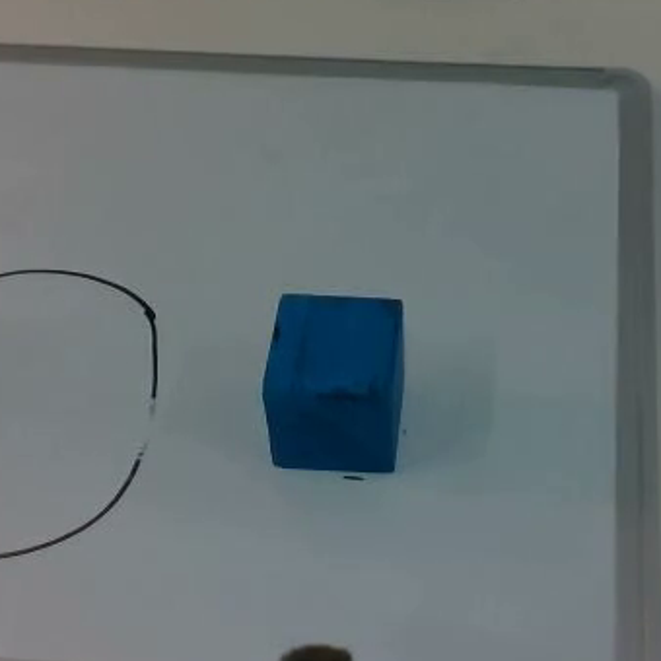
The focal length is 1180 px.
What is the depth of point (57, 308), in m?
0.55
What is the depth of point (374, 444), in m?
0.46
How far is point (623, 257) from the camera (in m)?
0.56
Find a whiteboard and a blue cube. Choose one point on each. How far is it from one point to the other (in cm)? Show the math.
Whiteboard: pixel (45, 251), depth ≈ 57.1 cm
Blue cube: pixel (335, 372), depth ≈ 44.5 cm
Offset in the image plane ≈ 15.9 cm
Depth offset = 57.1 - 44.5 = 12.6 cm
Distance = √(offset in the image plane² + depth offset²) = √(15.9² + 12.6²) = 20.3 cm
